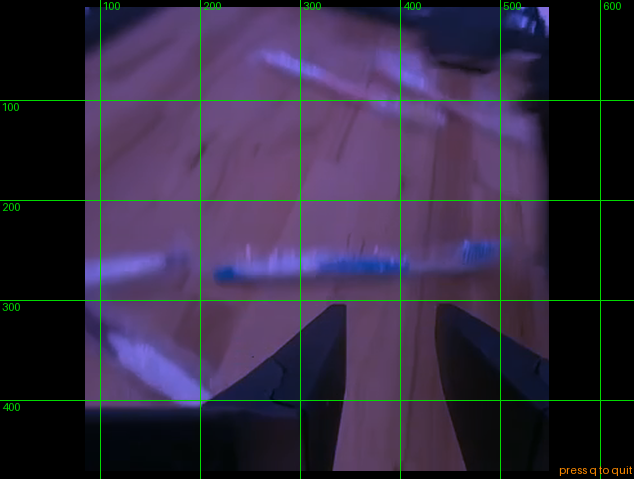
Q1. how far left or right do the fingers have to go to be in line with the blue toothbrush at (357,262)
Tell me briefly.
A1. For the blue toothbrush at (357,262): 1.2 cm left.

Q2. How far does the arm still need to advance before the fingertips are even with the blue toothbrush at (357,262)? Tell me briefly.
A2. 15.2 cm ahead.

